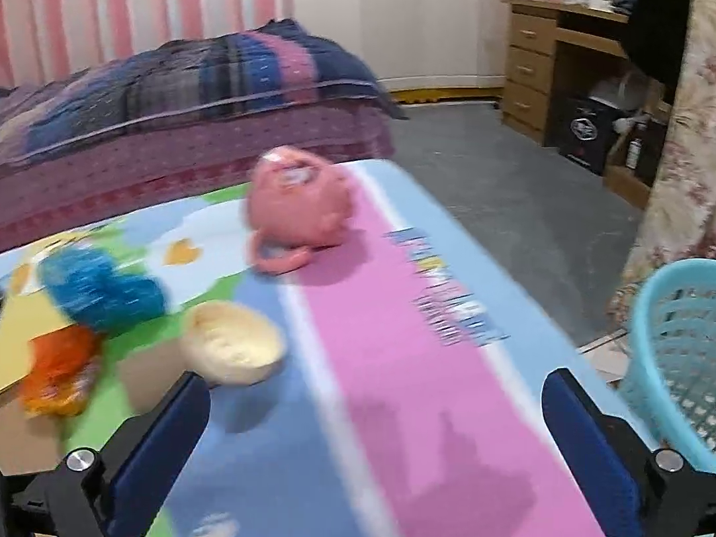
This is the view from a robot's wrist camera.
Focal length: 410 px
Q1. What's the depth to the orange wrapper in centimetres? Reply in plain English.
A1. Its depth is about 21 cm.

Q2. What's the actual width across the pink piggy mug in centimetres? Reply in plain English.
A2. 9 cm wide.

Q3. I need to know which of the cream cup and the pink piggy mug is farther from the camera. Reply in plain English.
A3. Farther: the pink piggy mug

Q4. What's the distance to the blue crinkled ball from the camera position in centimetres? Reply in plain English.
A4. Roughly 24 cm.

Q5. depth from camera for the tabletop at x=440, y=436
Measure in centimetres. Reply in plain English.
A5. Roughly 20 cm from the viewpoint.

